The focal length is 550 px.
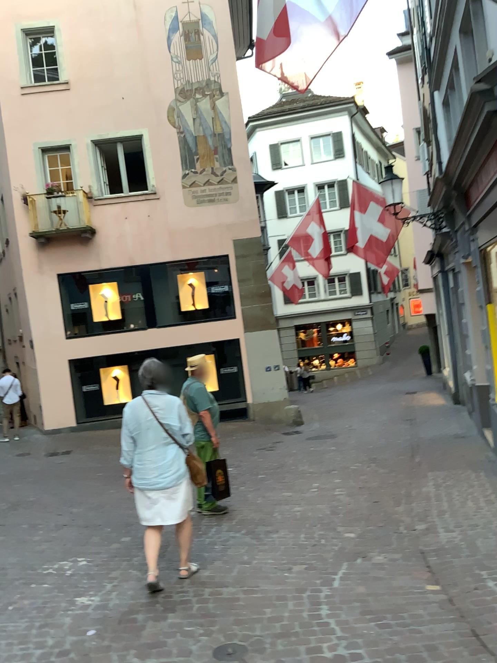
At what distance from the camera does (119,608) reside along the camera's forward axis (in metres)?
3.58

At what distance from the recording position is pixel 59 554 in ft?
15.5

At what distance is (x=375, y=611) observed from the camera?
3.27 m

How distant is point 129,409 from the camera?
3975 mm

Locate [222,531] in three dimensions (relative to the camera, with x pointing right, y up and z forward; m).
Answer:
(-0.22, -1.82, 4.88)

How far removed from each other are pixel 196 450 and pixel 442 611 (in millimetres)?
1946

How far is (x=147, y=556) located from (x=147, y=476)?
1.81ft

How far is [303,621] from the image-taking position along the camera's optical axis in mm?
3217

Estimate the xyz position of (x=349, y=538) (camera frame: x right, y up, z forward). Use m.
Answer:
(0.85, -1.78, 4.60)

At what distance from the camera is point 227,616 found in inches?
132

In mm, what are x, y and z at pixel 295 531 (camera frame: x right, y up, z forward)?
(419, -1809, 4836)

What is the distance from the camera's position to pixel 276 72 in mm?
4453

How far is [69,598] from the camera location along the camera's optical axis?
3.80m

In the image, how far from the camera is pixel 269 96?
187 inches
